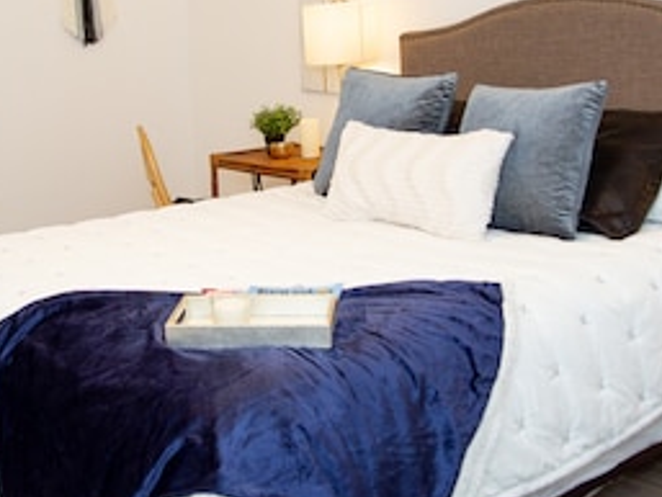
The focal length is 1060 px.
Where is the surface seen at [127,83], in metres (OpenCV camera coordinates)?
(-1.04, -0.84, 5.32)

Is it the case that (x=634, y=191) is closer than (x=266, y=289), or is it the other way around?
(x=266, y=289)

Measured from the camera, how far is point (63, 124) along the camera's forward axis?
5091mm

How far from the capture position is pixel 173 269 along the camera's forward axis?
2860 mm

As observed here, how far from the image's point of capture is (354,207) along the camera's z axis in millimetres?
3395

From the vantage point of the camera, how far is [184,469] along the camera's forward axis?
1.93m

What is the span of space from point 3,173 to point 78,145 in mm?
420

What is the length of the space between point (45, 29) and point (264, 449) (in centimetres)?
354

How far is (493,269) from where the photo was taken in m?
2.79

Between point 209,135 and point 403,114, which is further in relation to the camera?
point 209,135

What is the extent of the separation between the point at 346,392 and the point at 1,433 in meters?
0.79

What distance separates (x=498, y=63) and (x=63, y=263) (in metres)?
1.88

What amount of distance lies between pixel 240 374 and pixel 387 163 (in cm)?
140

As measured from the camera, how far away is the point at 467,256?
2923 mm

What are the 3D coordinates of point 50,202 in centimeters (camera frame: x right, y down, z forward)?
(-137, -23, 509)

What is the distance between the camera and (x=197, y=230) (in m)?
3.31

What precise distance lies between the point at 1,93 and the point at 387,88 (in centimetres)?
209

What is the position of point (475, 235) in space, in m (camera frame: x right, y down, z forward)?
(0.41, -0.04, 3.10)

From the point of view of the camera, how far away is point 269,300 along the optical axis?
2.37 metres

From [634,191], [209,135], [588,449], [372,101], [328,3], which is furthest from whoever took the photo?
[209,135]

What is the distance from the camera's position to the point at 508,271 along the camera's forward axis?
9.04 ft

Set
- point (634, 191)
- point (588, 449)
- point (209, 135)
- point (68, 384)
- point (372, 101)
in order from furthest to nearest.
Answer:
point (209, 135) > point (372, 101) > point (634, 191) > point (588, 449) > point (68, 384)

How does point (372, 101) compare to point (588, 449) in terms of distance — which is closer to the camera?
point (588, 449)
